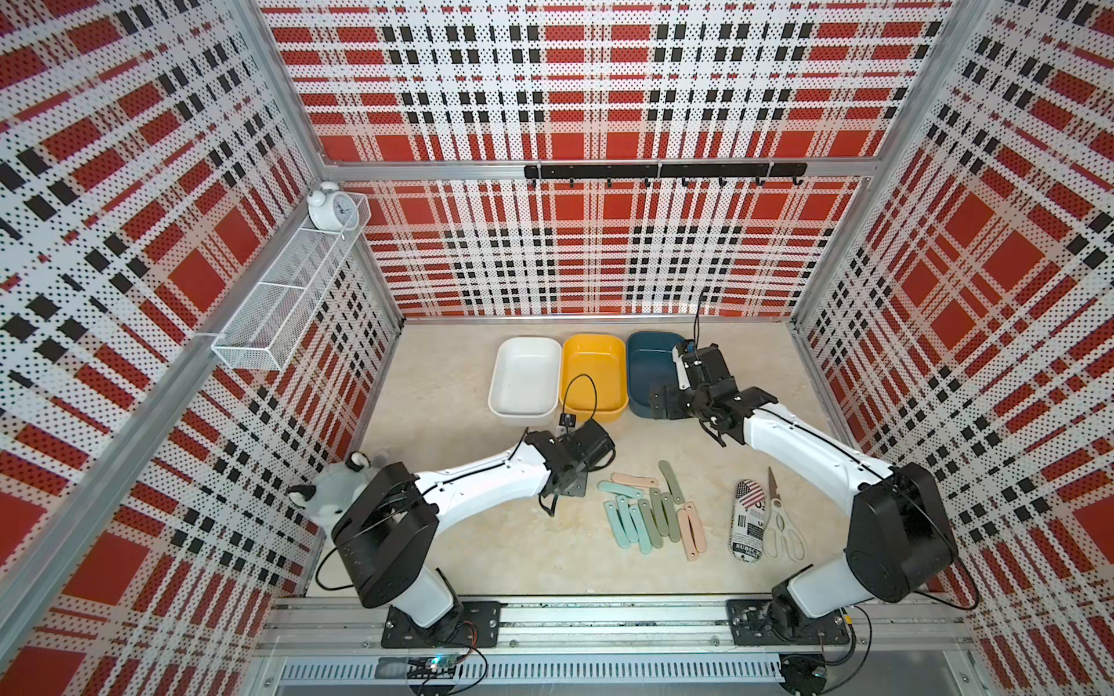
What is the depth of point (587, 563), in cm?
82.0
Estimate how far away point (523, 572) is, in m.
0.81
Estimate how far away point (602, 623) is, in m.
0.76
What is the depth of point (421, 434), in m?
0.99
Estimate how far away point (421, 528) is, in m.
0.42
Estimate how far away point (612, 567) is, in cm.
81.6
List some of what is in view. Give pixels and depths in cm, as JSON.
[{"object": "sage green knife top", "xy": [664, 466], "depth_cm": 95.3}, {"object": "pink knife top", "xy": [628, 479], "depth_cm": 92.6}, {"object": "mint knife", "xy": [646, 546], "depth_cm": 83.5}, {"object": "mint knife", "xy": [619, 530], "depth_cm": 85.3}, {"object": "sage knife", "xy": [657, 507], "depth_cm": 88.1}, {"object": "sage knife", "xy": [653, 534], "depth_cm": 84.3}]
